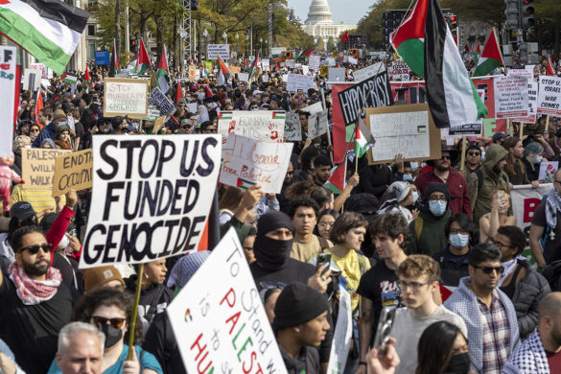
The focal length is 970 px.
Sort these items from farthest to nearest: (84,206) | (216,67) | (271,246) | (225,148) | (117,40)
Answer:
(216,67)
(117,40)
(84,206)
(225,148)
(271,246)

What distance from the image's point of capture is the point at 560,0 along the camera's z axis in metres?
54.7

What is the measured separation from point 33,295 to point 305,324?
1652 millimetres

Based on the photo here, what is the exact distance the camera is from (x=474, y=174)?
10412 mm

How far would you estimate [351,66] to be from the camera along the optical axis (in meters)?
64.9

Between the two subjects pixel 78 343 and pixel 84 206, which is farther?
pixel 84 206

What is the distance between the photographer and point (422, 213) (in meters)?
8.29

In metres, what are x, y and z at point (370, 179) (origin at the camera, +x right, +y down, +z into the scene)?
(1.01, -0.08, 10.86)

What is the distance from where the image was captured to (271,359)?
428 centimetres

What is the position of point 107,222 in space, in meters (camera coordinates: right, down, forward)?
(-0.82, 0.17, 4.57)

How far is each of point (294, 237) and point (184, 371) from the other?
2.60m

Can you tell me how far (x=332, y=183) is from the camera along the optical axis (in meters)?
10.2

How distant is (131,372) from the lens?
4329mm

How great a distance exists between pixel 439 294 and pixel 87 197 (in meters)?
5.99

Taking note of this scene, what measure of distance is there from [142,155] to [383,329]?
1.45 metres

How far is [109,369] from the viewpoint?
4.62 meters

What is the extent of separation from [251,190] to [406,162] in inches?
209

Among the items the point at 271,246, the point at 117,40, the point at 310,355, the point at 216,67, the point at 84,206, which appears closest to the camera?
the point at 310,355

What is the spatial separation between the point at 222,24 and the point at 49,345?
72200 mm

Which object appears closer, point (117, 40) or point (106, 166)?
point (106, 166)

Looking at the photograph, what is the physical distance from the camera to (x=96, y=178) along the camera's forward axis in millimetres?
4486

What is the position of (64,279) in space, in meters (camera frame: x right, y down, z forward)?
(-1.36, 0.58, 6.08)

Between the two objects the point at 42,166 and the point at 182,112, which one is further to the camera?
the point at 182,112
